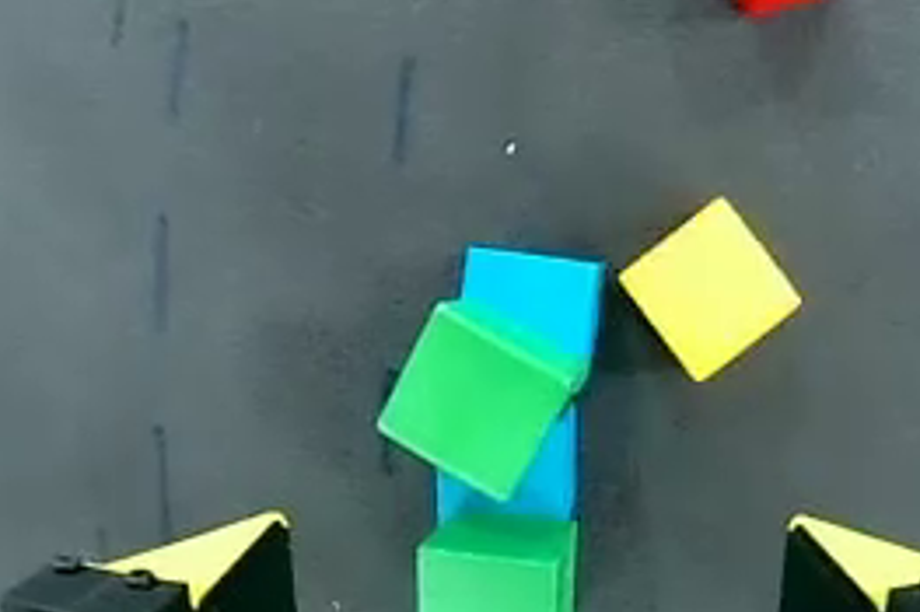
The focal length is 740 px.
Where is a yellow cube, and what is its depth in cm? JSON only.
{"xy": [704, 285], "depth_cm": 16.1}
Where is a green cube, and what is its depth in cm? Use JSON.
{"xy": [480, 396], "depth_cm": 13.9}
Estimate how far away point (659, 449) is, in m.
0.191
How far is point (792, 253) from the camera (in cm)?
18.6
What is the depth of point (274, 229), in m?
0.213
